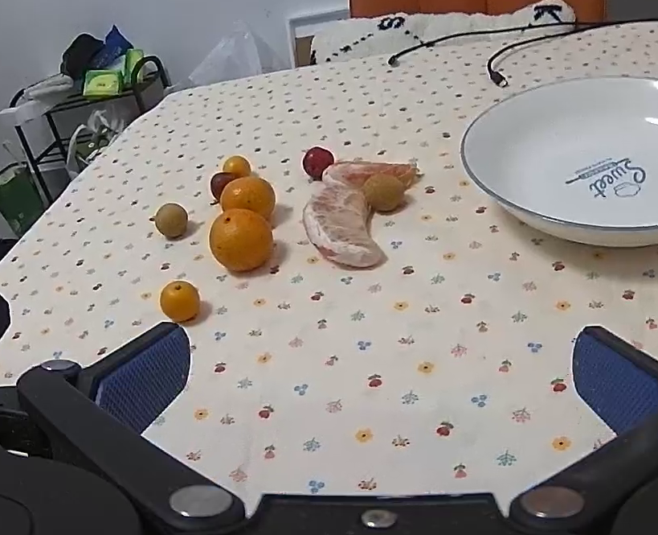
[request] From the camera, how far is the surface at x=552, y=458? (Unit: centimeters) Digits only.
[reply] 23.5
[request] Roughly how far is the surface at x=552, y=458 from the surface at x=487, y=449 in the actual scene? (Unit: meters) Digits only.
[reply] 0.029
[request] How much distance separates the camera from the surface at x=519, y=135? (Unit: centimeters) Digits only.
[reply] 41.8
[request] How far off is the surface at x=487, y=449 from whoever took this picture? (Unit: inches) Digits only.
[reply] 9.8
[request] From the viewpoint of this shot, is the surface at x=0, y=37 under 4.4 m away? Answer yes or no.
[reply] Yes
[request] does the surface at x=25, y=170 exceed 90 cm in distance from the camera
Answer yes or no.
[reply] Yes
